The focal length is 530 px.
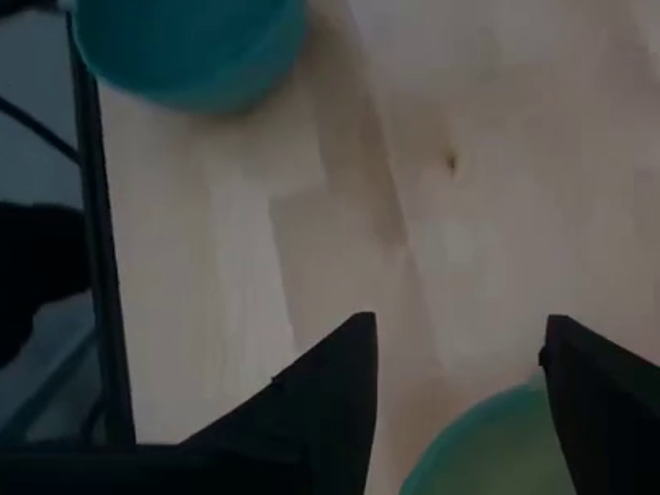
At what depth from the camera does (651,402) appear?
6.2 centimetres

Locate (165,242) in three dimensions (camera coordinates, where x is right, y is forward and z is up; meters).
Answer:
(-0.110, 0.381, 0.004)

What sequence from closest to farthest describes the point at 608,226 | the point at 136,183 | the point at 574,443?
the point at 574,443 < the point at 608,226 < the point at 136,183

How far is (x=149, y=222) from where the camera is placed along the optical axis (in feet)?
1.274

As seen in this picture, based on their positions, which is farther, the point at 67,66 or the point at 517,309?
the point at 67,66

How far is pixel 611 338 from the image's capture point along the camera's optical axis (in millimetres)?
274

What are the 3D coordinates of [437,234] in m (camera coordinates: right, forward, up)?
(0.065, 0.318, 0.008)

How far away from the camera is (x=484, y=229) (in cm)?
30.9

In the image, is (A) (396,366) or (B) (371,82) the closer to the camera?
(A) (396,366)

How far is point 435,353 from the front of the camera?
30.4 cm

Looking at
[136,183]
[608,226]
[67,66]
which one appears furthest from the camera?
[67,66]

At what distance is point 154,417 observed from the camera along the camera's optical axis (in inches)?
13.96

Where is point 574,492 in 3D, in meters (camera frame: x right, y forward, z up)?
(0.125, 0.257, -0.126)

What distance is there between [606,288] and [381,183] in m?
0.149

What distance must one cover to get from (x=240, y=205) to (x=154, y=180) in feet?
0.237

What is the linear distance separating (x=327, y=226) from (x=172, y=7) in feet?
0.646

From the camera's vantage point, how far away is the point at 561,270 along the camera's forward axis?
289 mm

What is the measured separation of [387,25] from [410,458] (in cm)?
27.8

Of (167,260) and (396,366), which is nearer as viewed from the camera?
(396,366)

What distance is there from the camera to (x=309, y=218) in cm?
34.9

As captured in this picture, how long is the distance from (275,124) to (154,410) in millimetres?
203

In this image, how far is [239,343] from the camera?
1.136 feet

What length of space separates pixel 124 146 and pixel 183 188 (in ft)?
0.209
